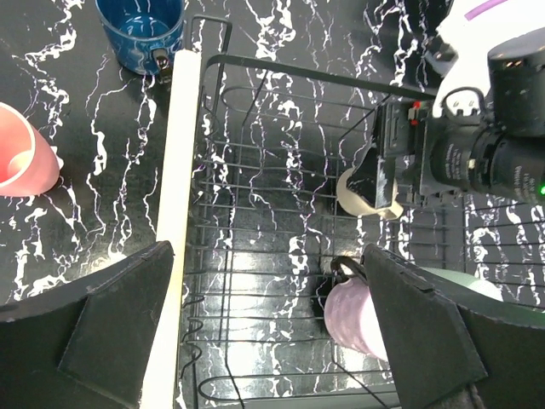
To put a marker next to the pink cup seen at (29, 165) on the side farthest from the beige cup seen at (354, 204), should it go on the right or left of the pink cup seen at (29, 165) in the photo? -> left
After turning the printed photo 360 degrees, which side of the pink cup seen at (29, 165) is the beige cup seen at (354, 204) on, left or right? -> right
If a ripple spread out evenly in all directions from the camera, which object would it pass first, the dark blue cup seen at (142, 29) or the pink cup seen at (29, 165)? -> the pink cup
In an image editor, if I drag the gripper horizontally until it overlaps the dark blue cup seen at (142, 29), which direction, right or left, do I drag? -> left
